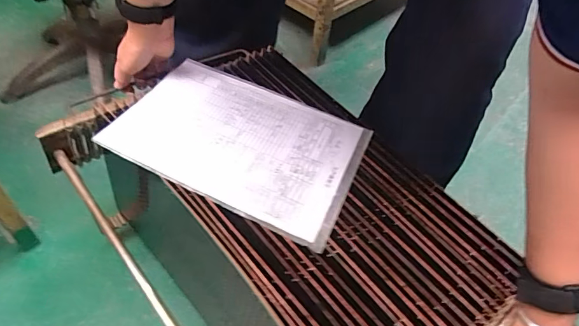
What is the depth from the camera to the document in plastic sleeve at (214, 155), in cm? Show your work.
Opposite edges: (95, 134), (326, 246)
Actual size across the line of sight ≈ 34.5 cm
Size in pixels = √((326 - 95)² + (246 - 134)²) = 257 px
Focal length ≈ 420 px
Distance = focal length · actual size / size in pixels = 420 · 34.5 / 257 = 56.4 cm
